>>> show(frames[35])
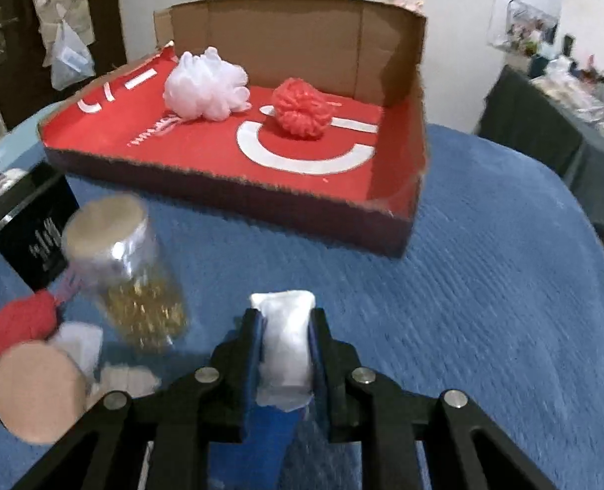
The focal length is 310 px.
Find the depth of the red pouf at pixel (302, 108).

0.265 metres.

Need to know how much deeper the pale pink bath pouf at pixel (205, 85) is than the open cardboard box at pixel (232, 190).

0.078 metres.

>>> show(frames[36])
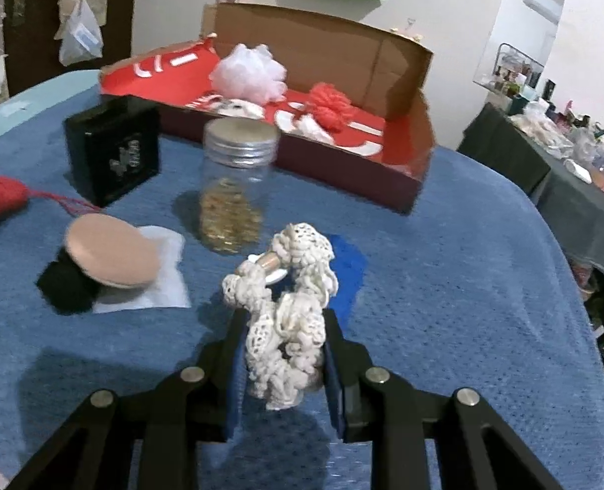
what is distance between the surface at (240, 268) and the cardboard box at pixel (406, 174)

0.167 metres.

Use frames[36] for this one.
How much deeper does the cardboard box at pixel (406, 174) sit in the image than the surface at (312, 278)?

0.106 metres.

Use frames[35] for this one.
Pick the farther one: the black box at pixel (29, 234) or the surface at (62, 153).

The surface at (62, 153).

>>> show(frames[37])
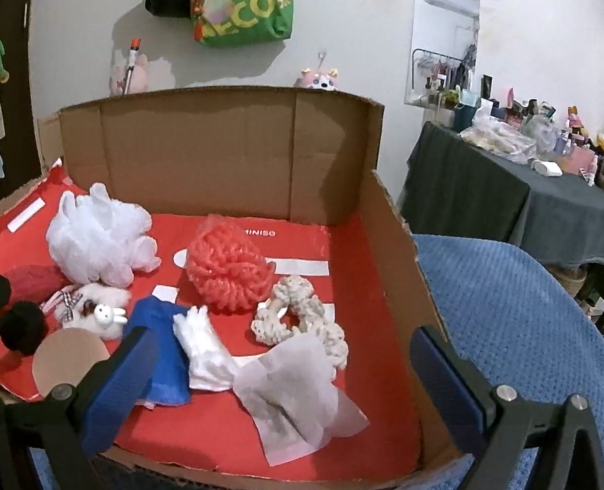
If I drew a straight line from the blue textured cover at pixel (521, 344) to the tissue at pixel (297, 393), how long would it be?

0.194 metres.

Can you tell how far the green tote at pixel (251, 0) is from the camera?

0.714 metres.

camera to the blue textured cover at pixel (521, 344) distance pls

0.195 metres.

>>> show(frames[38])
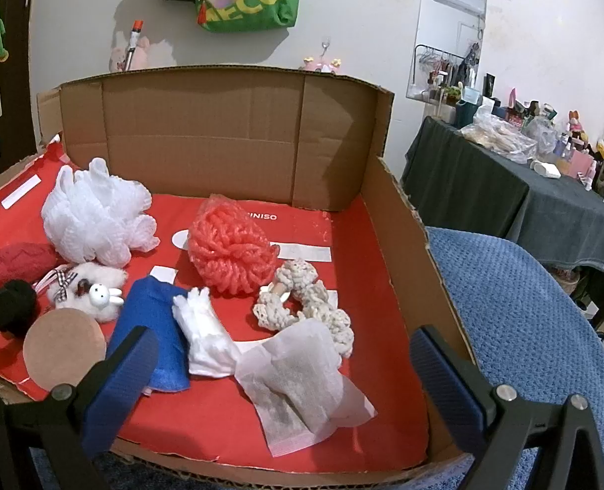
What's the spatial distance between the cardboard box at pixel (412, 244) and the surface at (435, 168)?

0.940 metres.

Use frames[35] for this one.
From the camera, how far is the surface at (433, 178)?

0.264 metres.

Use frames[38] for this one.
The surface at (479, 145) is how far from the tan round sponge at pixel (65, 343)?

0.962 metres.

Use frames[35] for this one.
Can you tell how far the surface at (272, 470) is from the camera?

0.110 metres.

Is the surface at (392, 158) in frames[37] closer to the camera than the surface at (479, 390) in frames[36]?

No.

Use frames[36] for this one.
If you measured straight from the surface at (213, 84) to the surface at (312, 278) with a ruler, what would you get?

0.340 metres.

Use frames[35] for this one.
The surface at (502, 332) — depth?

0.159 metres.

